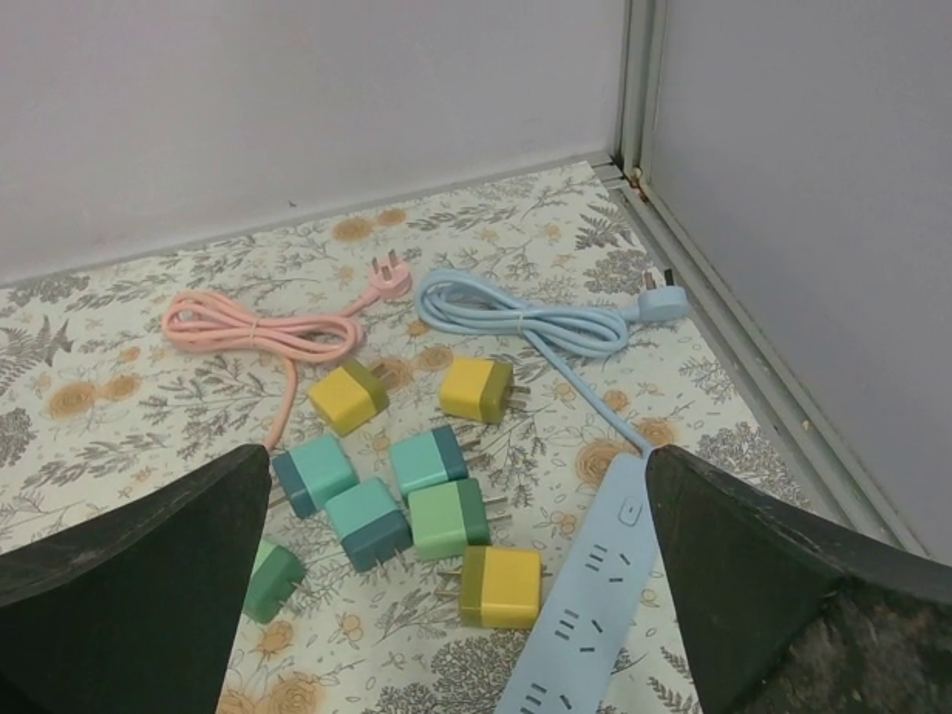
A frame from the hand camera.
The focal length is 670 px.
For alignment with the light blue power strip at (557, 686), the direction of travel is right.
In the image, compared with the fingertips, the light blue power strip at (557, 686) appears lower.
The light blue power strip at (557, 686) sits 33.1 centimetres from the camera.
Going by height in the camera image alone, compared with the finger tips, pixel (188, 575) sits lower.
